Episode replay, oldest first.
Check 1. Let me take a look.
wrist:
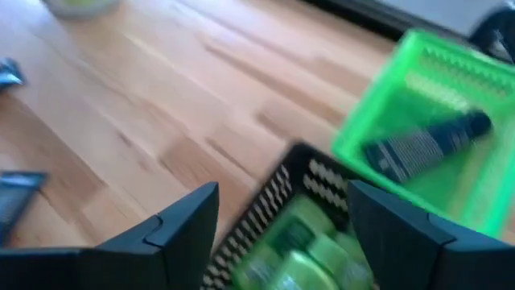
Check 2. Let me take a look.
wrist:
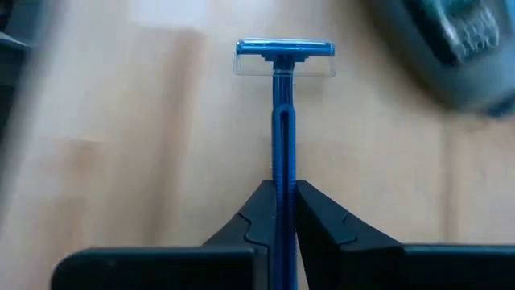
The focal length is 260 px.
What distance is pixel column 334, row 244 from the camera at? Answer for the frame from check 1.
Pixel column 334, row 244 appears at a camera distance of 16.6 centimeters.
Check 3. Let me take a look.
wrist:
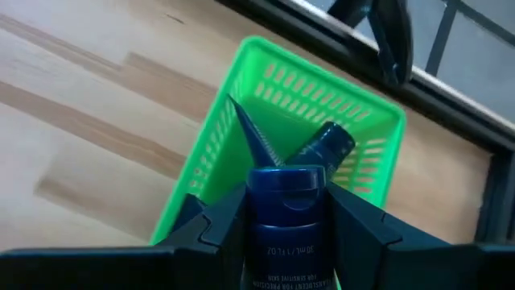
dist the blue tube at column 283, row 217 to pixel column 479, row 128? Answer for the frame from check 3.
A string stretched from the blue tube at column 283, row 217 to pixel column 479, row 128 would measure 23.7 centimeters.
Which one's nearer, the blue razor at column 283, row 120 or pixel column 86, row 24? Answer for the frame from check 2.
Between the blue razor at column 283, row 120 and pixel column 86, row 24, the lens is nearest to the blue razor at column 283, row 120.
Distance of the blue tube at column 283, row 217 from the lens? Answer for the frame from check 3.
The blue tube at column 283, row 217 sits 8.5 centimeters from the camera.
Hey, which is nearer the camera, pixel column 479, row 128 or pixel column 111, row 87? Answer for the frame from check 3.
Of pixel column 111, row 87 and pixel column 479, row 128, the one nearer the lens is pixel column 111, row 87.
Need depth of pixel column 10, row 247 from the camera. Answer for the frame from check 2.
Measured from the camera, pixel column 10, row 247 is 13.0 centimeters away.
